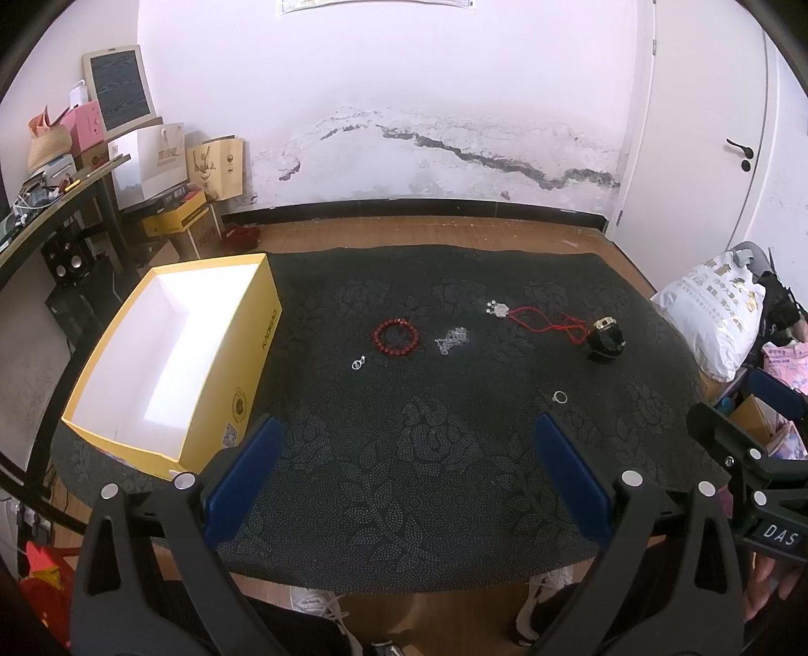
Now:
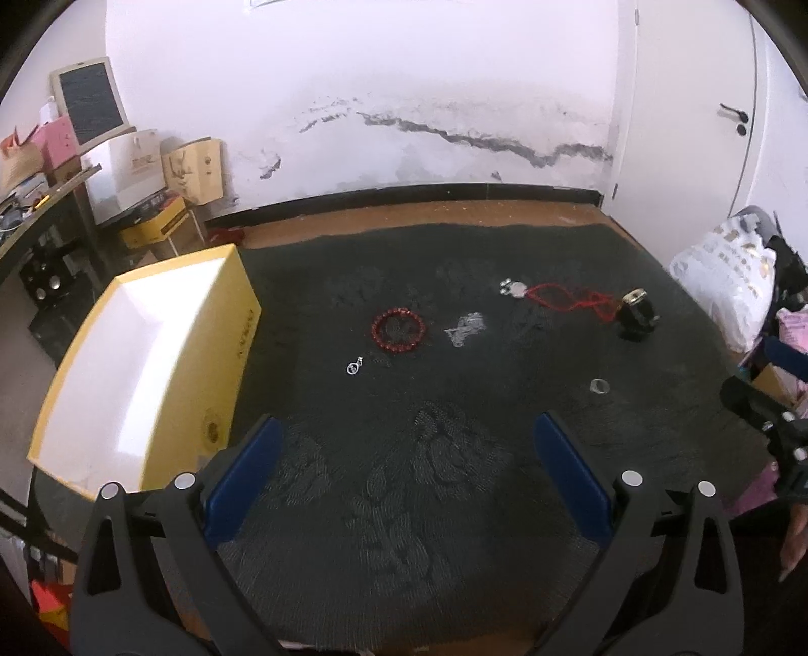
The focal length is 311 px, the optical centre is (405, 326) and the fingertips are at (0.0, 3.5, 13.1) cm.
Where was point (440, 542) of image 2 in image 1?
[415, 508]
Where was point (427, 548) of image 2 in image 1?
[403, 510]
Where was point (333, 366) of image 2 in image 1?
[339, 362]
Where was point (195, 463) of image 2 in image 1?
[224, 433]
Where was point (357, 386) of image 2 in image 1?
[359, 379]
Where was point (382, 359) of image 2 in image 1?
[381, 359]
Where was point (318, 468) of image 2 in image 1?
[322, 441]
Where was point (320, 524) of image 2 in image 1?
[320, 484]
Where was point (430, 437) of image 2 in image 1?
[413, 424]
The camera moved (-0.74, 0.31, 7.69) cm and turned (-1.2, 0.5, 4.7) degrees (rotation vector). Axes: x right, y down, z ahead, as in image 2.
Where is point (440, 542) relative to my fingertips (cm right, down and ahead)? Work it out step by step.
Match in image 1: (415, 508)
Lens distortion: too large to triangulate
Depth ~ 20.3 cm
Right of the camera ~ 2.8 cm
Down from the camera ~ 17.3 cm
Offset = (right, down, depth) - fingertips = (2.8, 17.3, 20.3) - (0.0, 3.5, 13.1) = (2.8, 13.8, 7.2) cm
Between the fingers? no
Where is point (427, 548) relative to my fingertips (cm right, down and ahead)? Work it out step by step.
Match in image 1: (403, 510)
Lens distortion: too large to triangulate
Depth ~ 20.0 cm
Right of the camera ~ 1.8 cm
Down from the camera ~ 17.7 cm
Offset = (right, down, depth) - fingertips = (1.8, 17.7, 20.0) - (0.0, 3.5, 13.1) = (1.8, 14.2, 6.9) cm
Between the fingers? no
